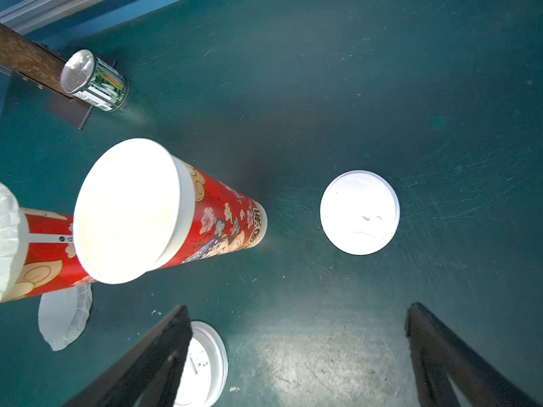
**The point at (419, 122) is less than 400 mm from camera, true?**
Yep.

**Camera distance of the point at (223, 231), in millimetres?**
I'd estimate 201 mm.

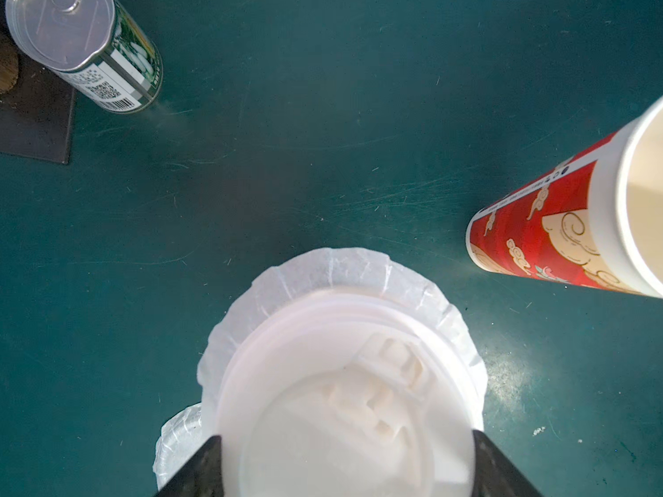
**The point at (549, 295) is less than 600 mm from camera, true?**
Yep.

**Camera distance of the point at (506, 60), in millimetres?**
I'd estimate 282 mm.

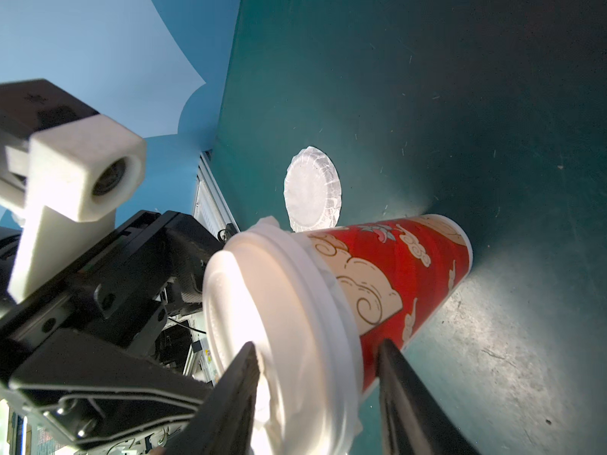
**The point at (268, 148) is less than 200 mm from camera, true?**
Nope.

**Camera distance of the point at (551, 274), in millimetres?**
I'd estimate 160 mm.

